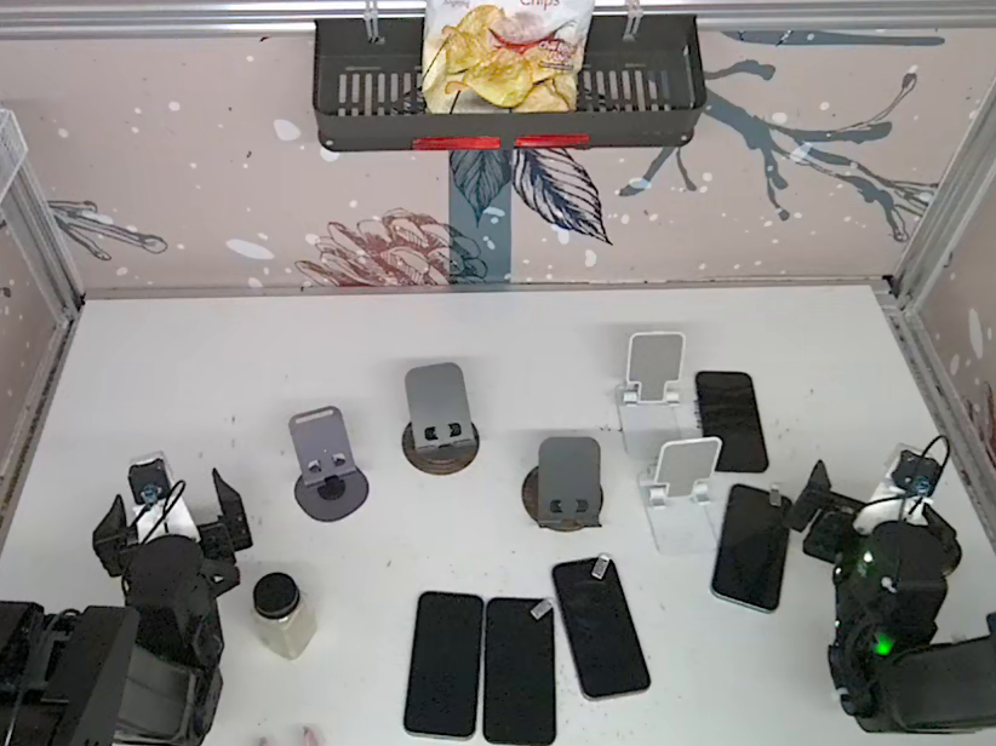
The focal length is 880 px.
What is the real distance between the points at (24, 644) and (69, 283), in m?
0.81
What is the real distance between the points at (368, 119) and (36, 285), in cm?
57.0
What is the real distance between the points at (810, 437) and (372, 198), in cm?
63.3
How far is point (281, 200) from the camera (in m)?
1.16
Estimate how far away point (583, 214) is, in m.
1.20
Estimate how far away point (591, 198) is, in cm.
119.0
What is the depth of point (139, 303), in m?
1.26
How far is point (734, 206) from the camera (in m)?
1.19
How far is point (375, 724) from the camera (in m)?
0.85
